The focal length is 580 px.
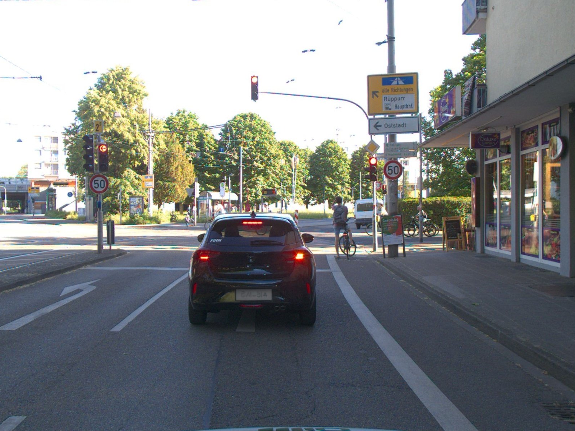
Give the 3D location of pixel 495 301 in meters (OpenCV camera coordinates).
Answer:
(3.08, 1.22, 8.71)

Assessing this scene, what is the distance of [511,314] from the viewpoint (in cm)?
778

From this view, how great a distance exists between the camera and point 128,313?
330 inches

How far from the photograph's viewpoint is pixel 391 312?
8.66 m

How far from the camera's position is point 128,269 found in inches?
550

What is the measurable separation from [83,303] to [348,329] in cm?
433

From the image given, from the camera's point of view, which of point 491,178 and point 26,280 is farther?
point 491,178

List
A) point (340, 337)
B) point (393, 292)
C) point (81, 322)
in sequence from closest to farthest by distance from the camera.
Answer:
point (340, 337) < point (81, 322) < point (393, 292)

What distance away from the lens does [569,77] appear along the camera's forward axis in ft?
29.1

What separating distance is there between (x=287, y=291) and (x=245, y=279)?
54 centimetres

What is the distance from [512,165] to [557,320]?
7873 millimetres

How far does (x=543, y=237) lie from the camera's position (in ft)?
42.0

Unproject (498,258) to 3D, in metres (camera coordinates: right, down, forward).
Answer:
(5.37, 1.04, 14.94)

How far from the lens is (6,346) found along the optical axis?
6281mm

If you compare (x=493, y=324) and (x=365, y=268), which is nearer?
(x=493, y=324)

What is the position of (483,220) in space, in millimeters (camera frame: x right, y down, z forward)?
(5756, 131, 17197)

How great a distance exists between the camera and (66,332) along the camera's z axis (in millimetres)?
7060

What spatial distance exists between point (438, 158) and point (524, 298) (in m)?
33.1

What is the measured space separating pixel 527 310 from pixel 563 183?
4.47 m

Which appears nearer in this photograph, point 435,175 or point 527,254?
point 527,254

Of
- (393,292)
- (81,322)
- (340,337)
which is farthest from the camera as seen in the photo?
(393,292)

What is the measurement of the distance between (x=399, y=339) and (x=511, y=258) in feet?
28.9

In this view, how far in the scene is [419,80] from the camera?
1777 centimetres
